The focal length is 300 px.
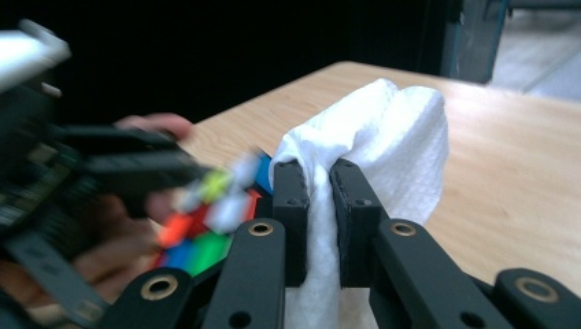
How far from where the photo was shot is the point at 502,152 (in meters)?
0.312

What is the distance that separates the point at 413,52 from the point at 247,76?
0.720 metres

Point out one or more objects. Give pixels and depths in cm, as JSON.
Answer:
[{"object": "wipe", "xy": [384, 137], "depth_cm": 10.4}, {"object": "cube", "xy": [213, 220], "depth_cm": 11.2}]

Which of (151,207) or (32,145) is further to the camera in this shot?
(151,207)

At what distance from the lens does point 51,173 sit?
130mm

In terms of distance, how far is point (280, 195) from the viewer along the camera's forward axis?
76 mm

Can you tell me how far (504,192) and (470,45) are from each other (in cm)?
160.3

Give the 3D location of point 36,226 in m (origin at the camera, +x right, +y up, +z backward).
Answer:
(-0.104, -0.026, -0.122)

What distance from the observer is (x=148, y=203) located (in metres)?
0.164

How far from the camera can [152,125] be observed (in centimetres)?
16.6

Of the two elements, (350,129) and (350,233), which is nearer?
(350,233)

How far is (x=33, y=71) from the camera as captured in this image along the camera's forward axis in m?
0.109

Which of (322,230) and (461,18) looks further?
(461,18)

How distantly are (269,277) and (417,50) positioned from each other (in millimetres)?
1417

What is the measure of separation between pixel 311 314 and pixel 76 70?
946 millimetres

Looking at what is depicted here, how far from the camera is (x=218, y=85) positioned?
1.079 metres

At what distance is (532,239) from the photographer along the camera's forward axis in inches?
8.81

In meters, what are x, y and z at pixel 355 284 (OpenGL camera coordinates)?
(0.017, -0.031, -0.077)
